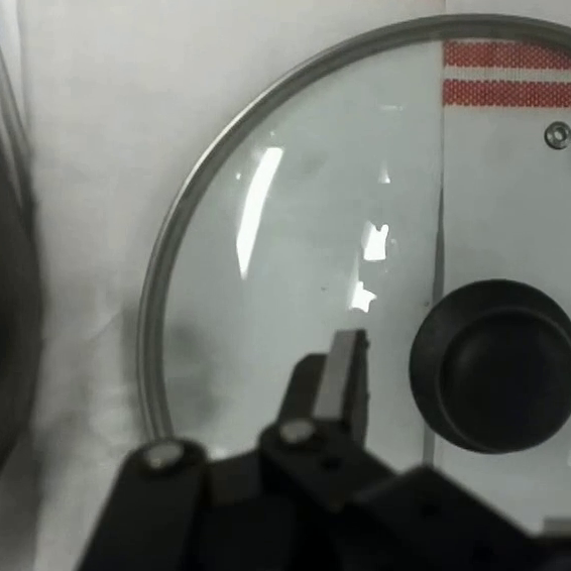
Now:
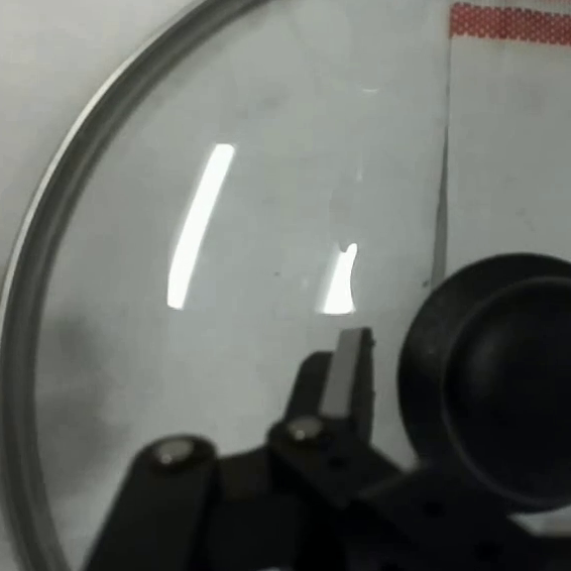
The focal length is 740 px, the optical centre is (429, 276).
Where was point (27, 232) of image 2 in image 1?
[152, 270]
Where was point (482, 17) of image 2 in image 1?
[467, 89]
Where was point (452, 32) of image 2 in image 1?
[444, 102]
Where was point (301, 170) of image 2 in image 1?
[337, 214]
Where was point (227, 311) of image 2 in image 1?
[291, 316]
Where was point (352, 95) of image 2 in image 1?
[371, 155]
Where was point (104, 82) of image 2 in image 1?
[193, 158]
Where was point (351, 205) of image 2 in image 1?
[374, 237]
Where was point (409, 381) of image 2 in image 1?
[417, 370]
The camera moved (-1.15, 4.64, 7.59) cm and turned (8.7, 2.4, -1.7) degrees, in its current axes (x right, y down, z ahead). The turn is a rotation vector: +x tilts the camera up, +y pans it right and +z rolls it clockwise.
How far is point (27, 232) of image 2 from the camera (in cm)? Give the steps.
Same point in image 1: (152, 270)
Lens distortion: small
Corrected for the turn = (152, 270) rotated by (-8.7, -2.4, 1.7) degrees = (112, 375)
Shift in y = 375 - 232 = 143 px
Pixels from centre = 375 - 276 = 99 px
Depth = (focal length * move down - pixels from centre * move ahead) / shift = (740 * 4.64 - 99 * 7.59) / 143 = (3433.6 - 751.41) / 143 = 2682.19 / 143 = 18.8 cm
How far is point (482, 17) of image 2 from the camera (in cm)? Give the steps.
Same point in image 1: (467, 89)
Lens distortion: small
Corrected for the turn = (467, 89) rotated by (-8.7, -2.4, 1.7) degrees = (439, 206)
Shift in y = 206 - 17 = 189 px
Pixels from centre = 206 - 276 = -70 px
Depth = (focal length * move down - pixels from centre * move ahead) / shift = (740 * 4.64 - (-70) * 7.59) / 189 = (3433.6 - (-531.3)) / 189 = 3964.9 / 189 = 21.0 cm
